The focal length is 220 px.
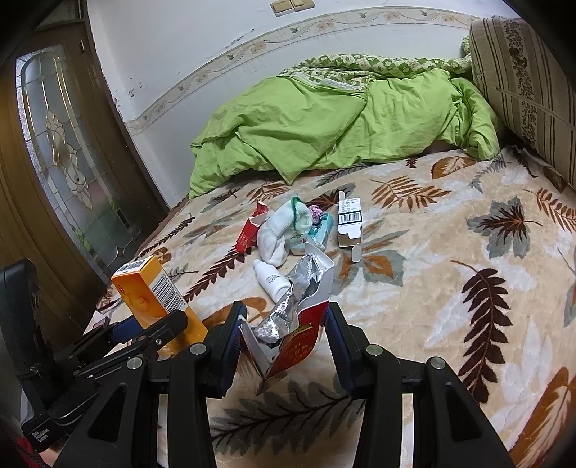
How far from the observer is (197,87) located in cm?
77.2

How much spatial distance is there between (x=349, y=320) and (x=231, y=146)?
601mm

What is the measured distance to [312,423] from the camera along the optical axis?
136 mm

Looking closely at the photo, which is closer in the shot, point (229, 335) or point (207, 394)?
point (207, 394)

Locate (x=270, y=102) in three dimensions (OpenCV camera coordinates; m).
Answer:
(-0.039, -0.415, 0.530)

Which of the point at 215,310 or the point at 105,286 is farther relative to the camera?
the point at 105,286

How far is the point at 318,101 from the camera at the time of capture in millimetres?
519

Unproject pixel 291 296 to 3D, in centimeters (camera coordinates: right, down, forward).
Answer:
(0.4, 2.5, 11.5)

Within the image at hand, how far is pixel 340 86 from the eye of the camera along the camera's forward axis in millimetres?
487

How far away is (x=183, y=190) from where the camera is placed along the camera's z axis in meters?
1.15

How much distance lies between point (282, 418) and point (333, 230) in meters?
0.28

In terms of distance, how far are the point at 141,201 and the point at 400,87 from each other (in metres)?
1.24

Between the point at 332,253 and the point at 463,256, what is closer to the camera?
the point at 463,256

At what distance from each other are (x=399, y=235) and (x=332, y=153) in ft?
1.20

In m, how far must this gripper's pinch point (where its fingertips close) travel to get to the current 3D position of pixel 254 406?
0.12

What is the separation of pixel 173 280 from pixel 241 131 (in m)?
0.45

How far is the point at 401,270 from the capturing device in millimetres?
234

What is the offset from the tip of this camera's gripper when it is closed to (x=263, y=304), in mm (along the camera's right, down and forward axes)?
(-27, 34, 143)

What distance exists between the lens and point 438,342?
0.15 metres

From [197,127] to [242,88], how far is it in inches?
11.77

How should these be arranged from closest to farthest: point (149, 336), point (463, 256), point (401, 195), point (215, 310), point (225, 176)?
point (149, 336), point (463, 256), point (215, 310), point (401, 195), point (225, 176)

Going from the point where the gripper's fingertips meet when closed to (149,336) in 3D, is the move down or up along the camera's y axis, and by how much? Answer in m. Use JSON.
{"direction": "down", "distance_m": 0.026}

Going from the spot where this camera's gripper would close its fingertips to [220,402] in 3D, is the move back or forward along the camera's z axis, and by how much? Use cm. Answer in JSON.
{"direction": "forward", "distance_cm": 4.3}

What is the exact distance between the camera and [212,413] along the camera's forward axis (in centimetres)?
16.4

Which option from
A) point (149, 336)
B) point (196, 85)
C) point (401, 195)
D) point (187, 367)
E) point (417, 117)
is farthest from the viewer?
point (196, 85)

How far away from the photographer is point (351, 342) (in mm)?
83

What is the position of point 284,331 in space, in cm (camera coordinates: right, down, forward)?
(0.0, 4.2, 10.7)
